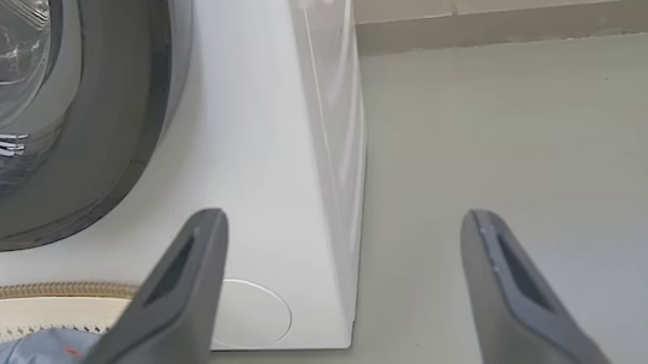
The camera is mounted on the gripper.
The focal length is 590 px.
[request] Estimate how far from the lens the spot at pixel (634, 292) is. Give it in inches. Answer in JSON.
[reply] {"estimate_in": 25.6}
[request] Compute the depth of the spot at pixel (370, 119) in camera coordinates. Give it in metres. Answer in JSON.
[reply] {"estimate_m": 1.002}
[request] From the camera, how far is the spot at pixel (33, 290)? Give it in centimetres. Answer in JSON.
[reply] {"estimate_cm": 58.4}
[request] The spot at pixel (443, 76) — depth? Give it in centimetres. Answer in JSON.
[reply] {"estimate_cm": 109.5}
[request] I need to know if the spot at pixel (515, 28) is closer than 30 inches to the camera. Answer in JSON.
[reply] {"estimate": false}
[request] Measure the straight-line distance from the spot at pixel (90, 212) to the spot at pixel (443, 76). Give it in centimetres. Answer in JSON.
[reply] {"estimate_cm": 78.3}
